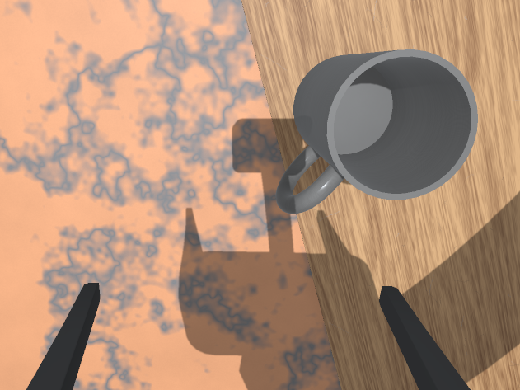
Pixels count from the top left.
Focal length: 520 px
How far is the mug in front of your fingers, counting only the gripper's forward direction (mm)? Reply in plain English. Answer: Still 206 mm.
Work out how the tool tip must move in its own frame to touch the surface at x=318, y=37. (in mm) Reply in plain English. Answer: The move is 61 mm right, 36 mm up and 223 mm forward.
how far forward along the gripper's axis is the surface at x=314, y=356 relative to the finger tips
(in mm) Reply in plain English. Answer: Looks like 179 mm.
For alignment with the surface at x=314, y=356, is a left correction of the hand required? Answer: Nope
